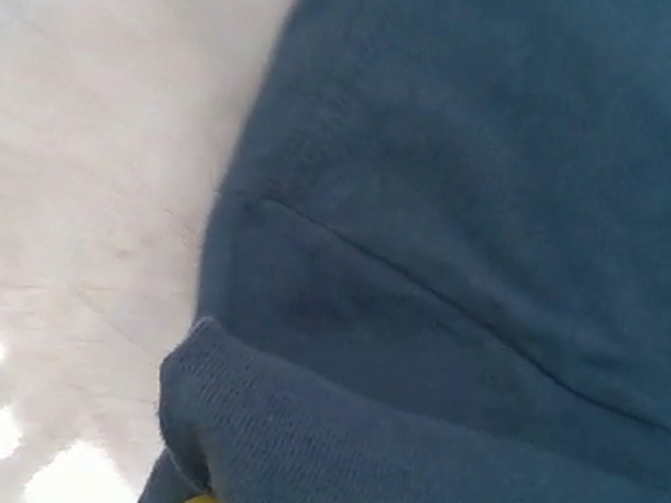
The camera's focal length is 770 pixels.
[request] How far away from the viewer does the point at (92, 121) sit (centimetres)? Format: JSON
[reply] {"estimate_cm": 17.3}
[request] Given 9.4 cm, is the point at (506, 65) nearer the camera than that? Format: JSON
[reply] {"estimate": false}
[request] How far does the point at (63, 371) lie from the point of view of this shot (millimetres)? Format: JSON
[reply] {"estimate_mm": 180}
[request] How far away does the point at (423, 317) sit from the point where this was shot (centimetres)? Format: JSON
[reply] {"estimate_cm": 18.8}
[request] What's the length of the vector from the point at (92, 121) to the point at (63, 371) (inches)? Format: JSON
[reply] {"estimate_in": 2.4}
